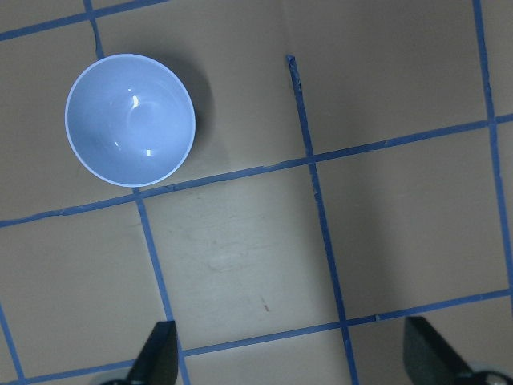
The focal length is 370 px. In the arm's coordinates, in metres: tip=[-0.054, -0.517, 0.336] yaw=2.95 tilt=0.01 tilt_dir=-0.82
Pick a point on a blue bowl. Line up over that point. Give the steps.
Blue bowl: pixel (131, 122)
Where the gripper would land: (272, 209)
Error right in the picture ≈ -0.181 m
Error up in the picture ≈ 0.120 m
Picture right, in the arm's axes = (cos(yaw), sin(yaw)) = (cos(2.95), sin(2.95)) = (-0.982, 0.190)
Picture up, in the arm's axes = (-sin(yaw), cos(yaw)) = (-0.190, -0.982)
Move = error right × picture right + error up × picture up = -0.181 × (-0.982, 0.190) + 0.120 × (-0.190, -0.982) = (0.155, -0.152) m
Target = tip + move = (-0.054, -0.517) + (0.155, -0.152) = (0.101, -0.669) m
Length of the move = √(0.155² + (-0.152)²) = 0.217 m
Lined up before the move (within 0.02 m)? 0.217 ≥ 0.02, so no
